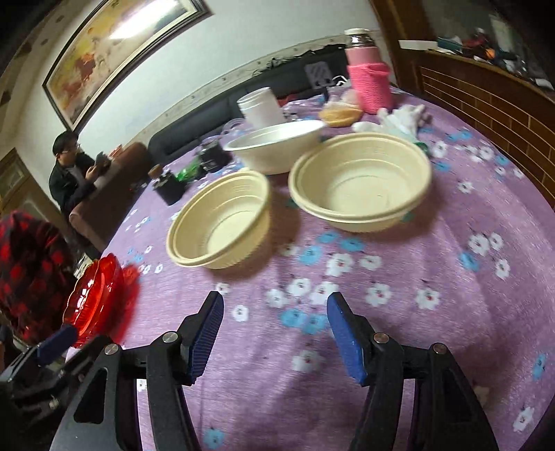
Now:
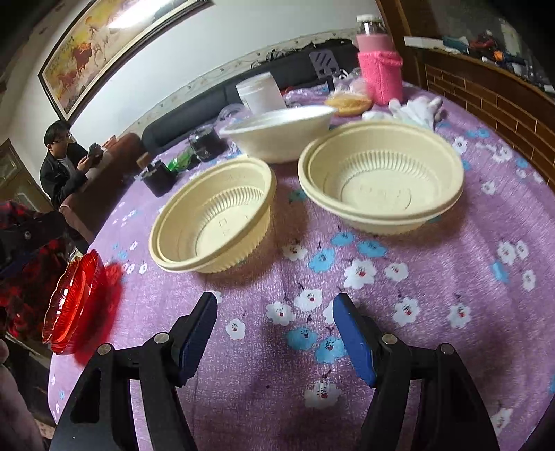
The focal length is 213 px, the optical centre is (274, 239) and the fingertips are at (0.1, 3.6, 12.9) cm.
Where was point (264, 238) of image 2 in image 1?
[263, 238]
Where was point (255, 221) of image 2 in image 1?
[256, 224]
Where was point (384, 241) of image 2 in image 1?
[362, 238]
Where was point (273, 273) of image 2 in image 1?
[270, 266]
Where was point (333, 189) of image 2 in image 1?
[321, 196]
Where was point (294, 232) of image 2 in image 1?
[288, 233]
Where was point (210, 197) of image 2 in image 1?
[217, 206]
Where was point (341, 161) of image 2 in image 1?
[328, 171]
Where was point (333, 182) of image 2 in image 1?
[321, 190]
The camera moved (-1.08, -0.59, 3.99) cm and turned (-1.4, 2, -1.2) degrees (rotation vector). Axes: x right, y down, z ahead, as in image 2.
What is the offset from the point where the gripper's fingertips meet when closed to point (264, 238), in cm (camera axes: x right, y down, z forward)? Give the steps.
In image 1: (263, 238)
Lens distortion: small
With the camera's turn undone = (263, 238) rotated by (1.4, -2, 1.2) degrees = (256, 232)
Parallax in x = 256 - 264 = -8 px, too small to triangulate
Depth ≈ 20.6 cm
Right of the camera = (x - centre x) * depth / focal length = (264 - 274) * 20.6 / 213 = -1.0 cm
Down from the camera = (y - centre y) * depth / focal length = (238 - 239) * 20.6 / 213 = -0.1 cm
From the fingertips = (right, down, depth) - fingertips = (-1.0, -0.1, 20.6) - (0.1, 3.6, 12.9) = (-1.1, -3.7, 7.7) cm
Would closing now pinch that exact spot? no
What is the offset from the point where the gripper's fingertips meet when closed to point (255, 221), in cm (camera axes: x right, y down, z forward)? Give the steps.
In image 1: (256, 224)
Lens distortion: small
With the camera's turn undone = (256, 224) rotated by (1.4, -2, 1.2) degrees = (249, 218)
Parallax in x = 249 - 255 = -6 px, too small to triangulate
Depth ≈ 15.7 cm
Right of the camera = (x - centre x) * depth / focal length = (255 - 274) * 15.7 / 213 = -1.4 cm
Down from the camera = (y - centre y) * depth / focal length = (221 - 239) * 15.7 / 213 = -1.3 cm
From the fingertips = (right, down, depth) - fingertips = (-1.4, -1.3, 15.7) - (0.1, 3.6, 12.9) = (-1.5, -4.9, 2.8) cm
Would closing now pinch that exact spot? no
